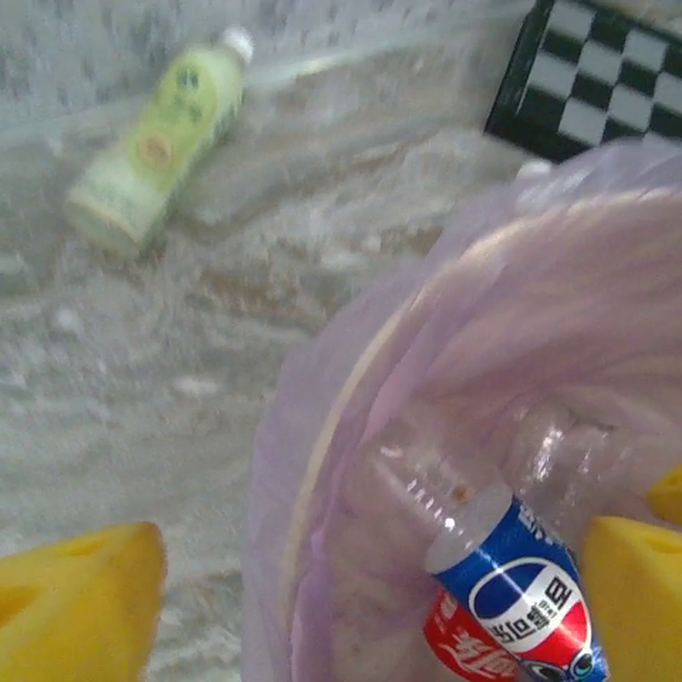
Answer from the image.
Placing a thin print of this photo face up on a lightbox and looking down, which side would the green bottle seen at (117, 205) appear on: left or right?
left

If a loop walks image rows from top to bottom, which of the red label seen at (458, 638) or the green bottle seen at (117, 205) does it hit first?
the green bottle

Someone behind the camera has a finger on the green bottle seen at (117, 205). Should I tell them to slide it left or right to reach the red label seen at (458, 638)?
right

